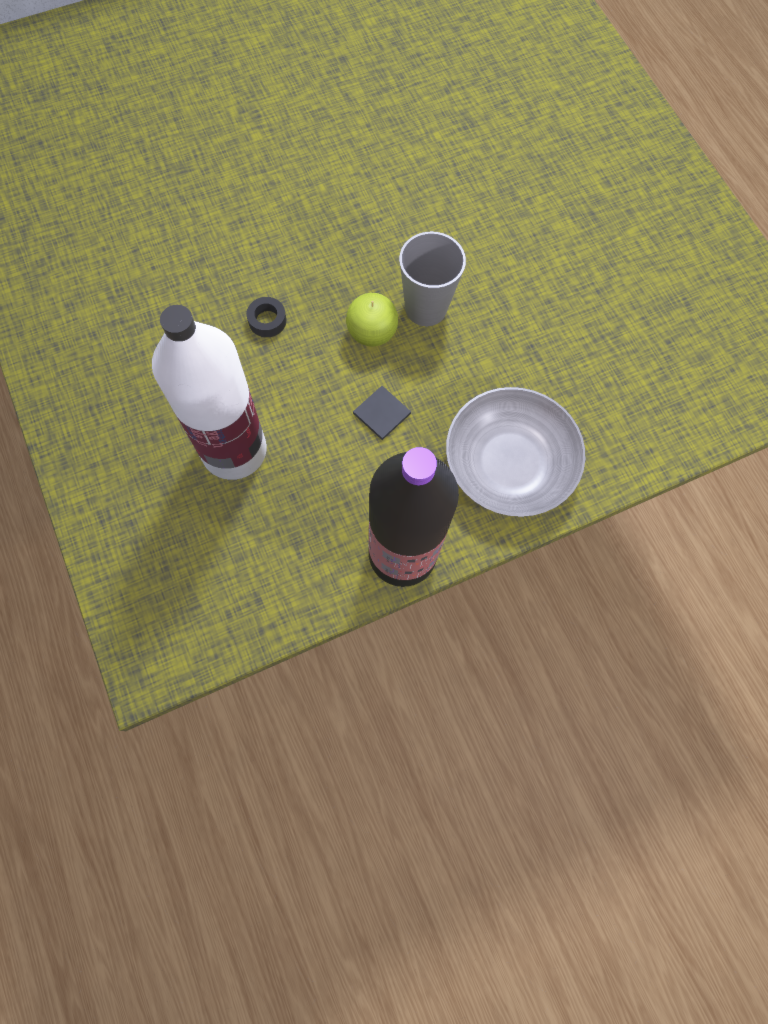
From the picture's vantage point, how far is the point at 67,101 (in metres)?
1.15

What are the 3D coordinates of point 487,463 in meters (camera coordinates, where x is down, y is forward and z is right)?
(-0.065, 0.975, 0.138)

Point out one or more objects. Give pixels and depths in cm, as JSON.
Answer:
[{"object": "bottle", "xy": [209, 394], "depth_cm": 74.3}, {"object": "tile", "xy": [382, 412], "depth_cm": 99.0}]

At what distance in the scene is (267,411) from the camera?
99.5 centimetres

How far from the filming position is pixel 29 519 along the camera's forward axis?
1777 millimetres

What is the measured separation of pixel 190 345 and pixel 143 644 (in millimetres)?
391

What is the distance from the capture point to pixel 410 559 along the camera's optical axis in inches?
31.15

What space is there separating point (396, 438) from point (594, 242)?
17.26 inches

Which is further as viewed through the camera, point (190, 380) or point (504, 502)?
point (504, 502)

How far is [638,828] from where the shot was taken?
1594 mm

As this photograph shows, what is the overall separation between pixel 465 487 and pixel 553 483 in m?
0.12

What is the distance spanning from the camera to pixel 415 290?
953mm

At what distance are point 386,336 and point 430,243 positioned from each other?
13.5 cm

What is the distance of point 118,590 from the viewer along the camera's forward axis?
91.5 cm

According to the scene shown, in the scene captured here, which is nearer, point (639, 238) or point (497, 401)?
point (497, 401)

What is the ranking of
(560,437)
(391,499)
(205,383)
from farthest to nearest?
(560,437)
(205,383)
(391,499)

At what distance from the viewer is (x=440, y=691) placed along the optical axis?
1.67 metres

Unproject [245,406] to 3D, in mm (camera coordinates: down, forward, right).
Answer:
(-119, 824, -156)
